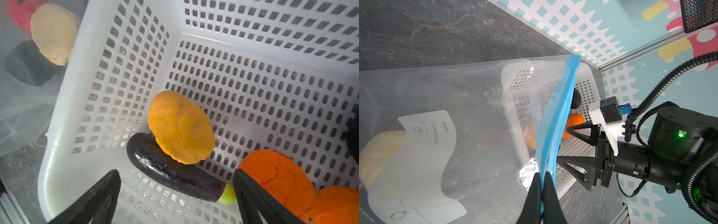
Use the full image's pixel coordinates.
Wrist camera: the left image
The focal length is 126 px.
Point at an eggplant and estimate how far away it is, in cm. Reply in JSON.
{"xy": [166, 168], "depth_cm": 15.0}
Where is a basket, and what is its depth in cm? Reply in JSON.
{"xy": [252, 77], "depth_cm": 17.0}
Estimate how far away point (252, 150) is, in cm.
16.7
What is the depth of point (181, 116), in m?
0.126
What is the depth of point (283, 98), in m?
0.164
